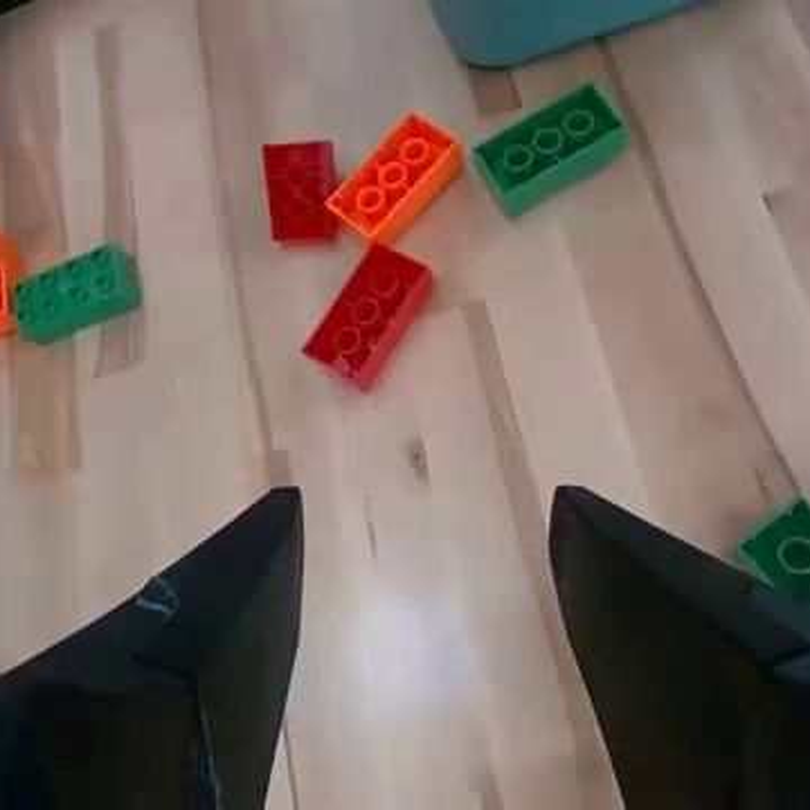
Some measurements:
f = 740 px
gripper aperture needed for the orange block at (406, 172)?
Approximately 3.7 centimeters
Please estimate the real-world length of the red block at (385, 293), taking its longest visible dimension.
Approximately 6.4 centimeters
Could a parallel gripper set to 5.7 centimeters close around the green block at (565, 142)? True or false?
True
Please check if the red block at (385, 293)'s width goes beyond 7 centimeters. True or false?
False
